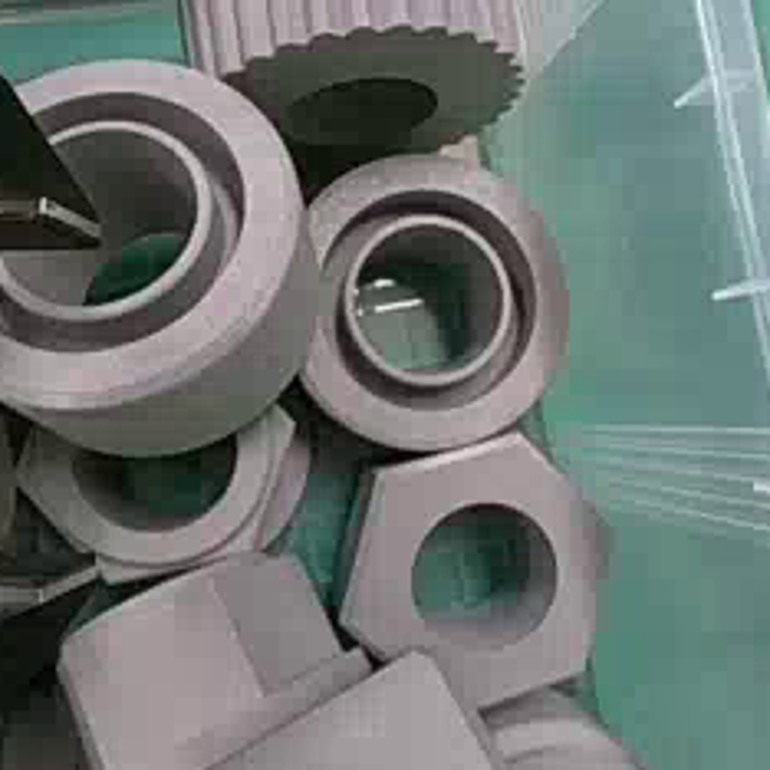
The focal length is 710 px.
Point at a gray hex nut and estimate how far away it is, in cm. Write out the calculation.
Location: (508, 649)
Edge pixels: (354, 560), (597, 578)
Apparent size = √((597 - 354)² + (578 - 560)²) = 244 px
True size ≈ 8.2 cm
Distance from the camera = focal length × true size / apparent size = 710 × 8.2 / 244 = 23.9 cm
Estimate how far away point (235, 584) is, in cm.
20.7
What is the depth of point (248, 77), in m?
0.19
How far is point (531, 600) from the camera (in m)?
0.25
